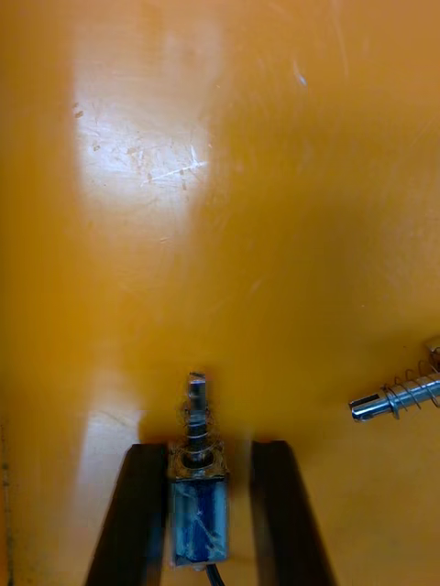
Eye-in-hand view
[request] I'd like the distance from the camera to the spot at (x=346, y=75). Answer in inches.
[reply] Approx. 3.1 in
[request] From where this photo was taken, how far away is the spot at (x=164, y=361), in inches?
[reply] Approx. 3.8 in
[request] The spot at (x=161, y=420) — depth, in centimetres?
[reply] Approx. 10.1 cm
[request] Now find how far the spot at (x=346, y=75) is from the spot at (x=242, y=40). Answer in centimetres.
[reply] Approx. 2.4 cm
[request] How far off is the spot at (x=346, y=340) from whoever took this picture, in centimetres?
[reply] Approx. 9.3 cm
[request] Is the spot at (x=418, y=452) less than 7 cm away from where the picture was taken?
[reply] No
